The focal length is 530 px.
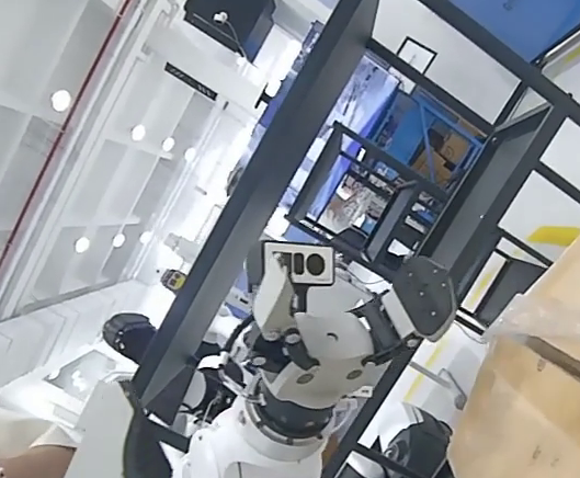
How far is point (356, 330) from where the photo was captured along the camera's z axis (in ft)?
1.195

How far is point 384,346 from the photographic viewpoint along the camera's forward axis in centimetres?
35.3

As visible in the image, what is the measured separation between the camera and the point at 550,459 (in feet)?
0.824

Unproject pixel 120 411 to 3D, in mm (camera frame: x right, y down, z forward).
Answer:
(-32, 33, 105)

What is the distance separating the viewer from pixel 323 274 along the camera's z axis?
0.428 metres

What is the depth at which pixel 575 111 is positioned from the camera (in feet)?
2.492

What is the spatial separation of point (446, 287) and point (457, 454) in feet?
0.473

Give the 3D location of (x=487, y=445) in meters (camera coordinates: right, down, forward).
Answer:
(0.130, 0.145, 0.334)

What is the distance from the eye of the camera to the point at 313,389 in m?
0.354

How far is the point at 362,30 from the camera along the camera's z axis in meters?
0.968

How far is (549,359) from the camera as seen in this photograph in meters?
0.299

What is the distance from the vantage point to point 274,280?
1.024ft

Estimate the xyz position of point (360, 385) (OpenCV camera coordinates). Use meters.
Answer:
(0.044, 0.107, 0.366)
